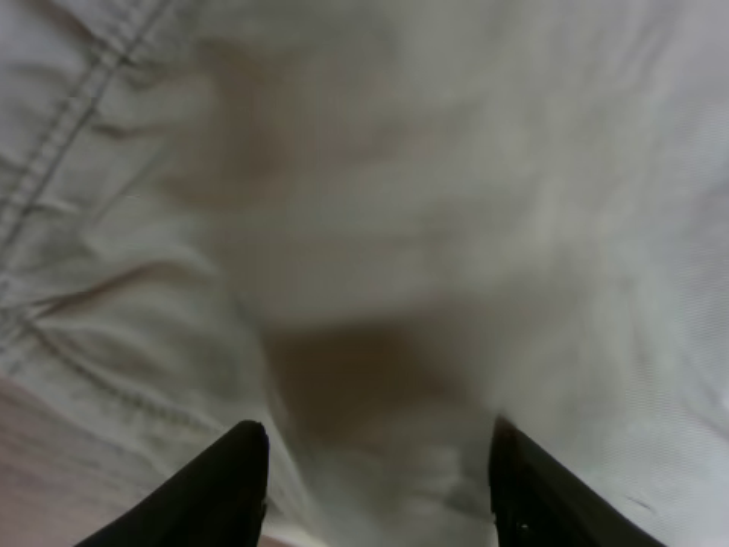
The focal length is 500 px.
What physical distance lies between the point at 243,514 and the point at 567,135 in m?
0.10

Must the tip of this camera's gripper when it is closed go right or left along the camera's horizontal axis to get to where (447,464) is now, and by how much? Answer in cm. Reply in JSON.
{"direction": "right", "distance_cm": 2.0}

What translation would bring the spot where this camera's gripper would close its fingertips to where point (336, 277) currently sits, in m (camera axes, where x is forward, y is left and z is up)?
(0.019, 0.009, 0.033)

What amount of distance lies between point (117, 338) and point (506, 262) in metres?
0.09

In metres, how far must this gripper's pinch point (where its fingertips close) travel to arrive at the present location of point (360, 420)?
0.03

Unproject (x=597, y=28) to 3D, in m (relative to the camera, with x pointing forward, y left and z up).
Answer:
(0.098, -0.048, 0.050)

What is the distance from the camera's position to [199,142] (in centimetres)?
10.4

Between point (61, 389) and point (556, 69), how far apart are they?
134mm

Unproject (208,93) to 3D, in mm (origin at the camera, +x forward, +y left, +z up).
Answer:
(101, 32, 37)

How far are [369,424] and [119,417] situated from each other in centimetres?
6.2

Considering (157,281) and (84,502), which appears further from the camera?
(84,502)

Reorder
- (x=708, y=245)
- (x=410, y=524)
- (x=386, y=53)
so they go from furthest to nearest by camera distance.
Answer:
(x=410, y=524) > (x=708, y=245) > (x=386, y=53)

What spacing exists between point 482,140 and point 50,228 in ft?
0.31

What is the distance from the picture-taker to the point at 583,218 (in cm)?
11.4

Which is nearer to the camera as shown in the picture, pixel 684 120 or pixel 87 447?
pixel 684 120

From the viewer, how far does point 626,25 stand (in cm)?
9.9

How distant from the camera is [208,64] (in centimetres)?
9.9

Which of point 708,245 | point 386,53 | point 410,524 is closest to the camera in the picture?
point 386,53

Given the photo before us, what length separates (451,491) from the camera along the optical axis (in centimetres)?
13.6

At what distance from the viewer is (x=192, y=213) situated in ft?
0.36

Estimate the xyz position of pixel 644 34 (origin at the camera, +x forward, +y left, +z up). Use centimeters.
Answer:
(10.0, -5.8, 5.0)

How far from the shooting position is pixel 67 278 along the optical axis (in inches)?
4.44

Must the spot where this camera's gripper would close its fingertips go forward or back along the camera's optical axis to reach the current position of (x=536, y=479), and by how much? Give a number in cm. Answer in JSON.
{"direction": "back", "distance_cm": 2.5}

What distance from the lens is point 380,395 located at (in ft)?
0.41

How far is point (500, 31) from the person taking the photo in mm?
97

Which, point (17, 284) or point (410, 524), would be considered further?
point (410, 524)

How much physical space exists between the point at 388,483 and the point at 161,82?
4.40 inches
